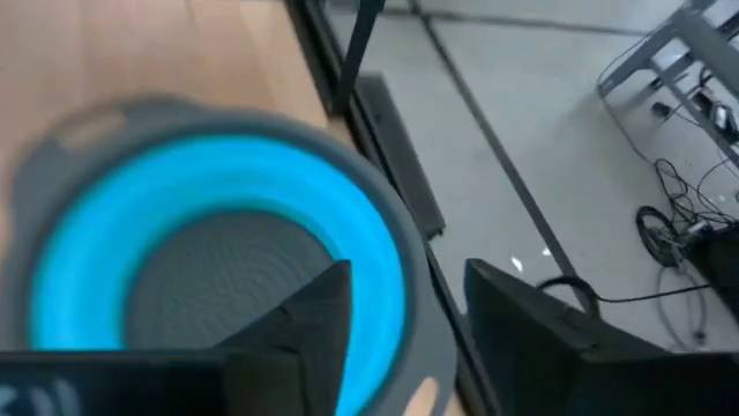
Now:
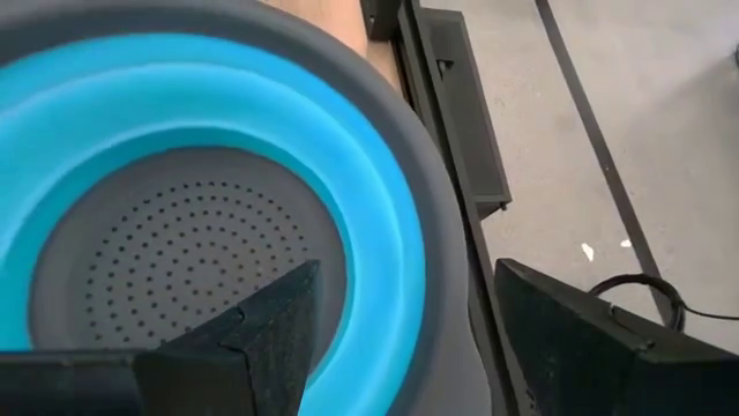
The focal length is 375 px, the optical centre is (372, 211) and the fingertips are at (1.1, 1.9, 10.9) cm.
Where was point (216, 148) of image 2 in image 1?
[238, 211]
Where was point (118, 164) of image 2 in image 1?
[173, 227]
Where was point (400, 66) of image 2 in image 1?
[352, 133]
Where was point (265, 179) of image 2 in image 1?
[274, 228]
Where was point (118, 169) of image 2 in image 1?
[173, 234]
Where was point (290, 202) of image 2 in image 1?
[294, 242]
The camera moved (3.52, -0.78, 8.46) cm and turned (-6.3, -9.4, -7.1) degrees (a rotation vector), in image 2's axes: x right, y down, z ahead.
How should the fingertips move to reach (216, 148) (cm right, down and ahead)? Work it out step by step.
Same point in image 1: (238, 211)
Lens distortion: small
With the camera's turn undone = (238, 211) rotated by (6.3, 9.4, 7.1) degrees = (307, 158)
Parallax in x = 307 - 216 = 91 px
Pixels from centre = 307 - 372 = -65 px
Depth = (focal length * move right - pixels from centre * move ahead) / parallax = (375 * 3.52 - (-65) * 8.46) / 91 = (1320 - (-549.9)) / 91 = 1869.9 / 91 = 20.5 cm
Right of the camera = (x - centre x) * depth / focal length = (216 - 372) * 20.5 / 375 = -8.5 cm
Down from the camera = (y - centre y) * depth / focal length = (148 - 211) * 20.5 / 375 = -3.4 cm
Offset = (right, down, depth) - fingertips = (-8.5, -3.4, 20.5) - (1.1, 1.9, 10.9) = (-9.6, -5.3, 9.6) cm
Between the fingers? no
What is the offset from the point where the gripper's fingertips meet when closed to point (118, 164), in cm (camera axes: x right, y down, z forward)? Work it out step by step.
Same point in image 1: (173, 227)
Lens distortion: small
With the camera's turn undone = (173, 227) rotated by (6.3, 9.4, 7.1) degrees = (247, 167)
Parallax in x = 247 - 118 = 129 px
Pixels from centre = 247 - 372 = -125 px
Depth = (focal length * move right - pixels from centre * move ahead) / parallax = (375 * 3.52 - (-125) * 8.46) / 129 = (1320 - (-1057.5)) / 129 = 2377.5 / 129 = 18.4 cm
Right of the camera = (x - centre x) * depth / focal length = (118 - 372) * 18.4 / 375 = -12.5 cm
Down from the camera = (y - centre y) * depth / focal length = (164 - 211) * 18.4 / 375 = -2.3 cm
Offset = (right, down, depth) - fingertips = (-12.5, -2.3, 18.4) - (1.1, 1.9, 10.9) = (-13.6, -4.2, 7.5) cm
Between the fingers? no
